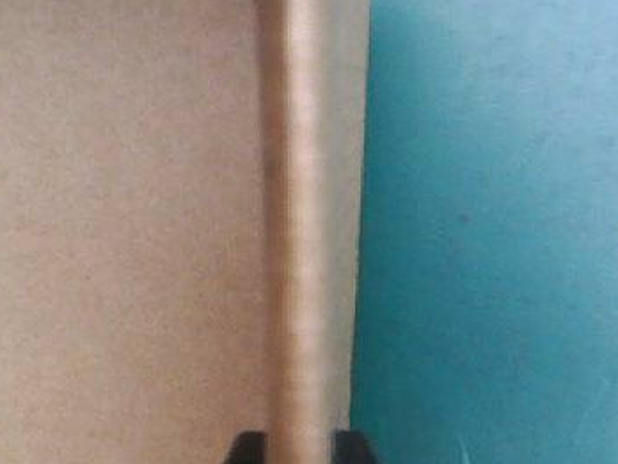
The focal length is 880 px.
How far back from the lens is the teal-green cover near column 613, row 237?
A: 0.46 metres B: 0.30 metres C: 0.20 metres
C

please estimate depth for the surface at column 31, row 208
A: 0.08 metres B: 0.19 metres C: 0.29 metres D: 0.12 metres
B

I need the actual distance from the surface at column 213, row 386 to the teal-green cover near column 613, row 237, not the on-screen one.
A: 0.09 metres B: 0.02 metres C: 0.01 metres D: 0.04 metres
A

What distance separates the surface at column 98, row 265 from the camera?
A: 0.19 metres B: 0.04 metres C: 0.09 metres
A

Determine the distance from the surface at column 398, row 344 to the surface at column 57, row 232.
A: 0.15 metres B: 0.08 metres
B

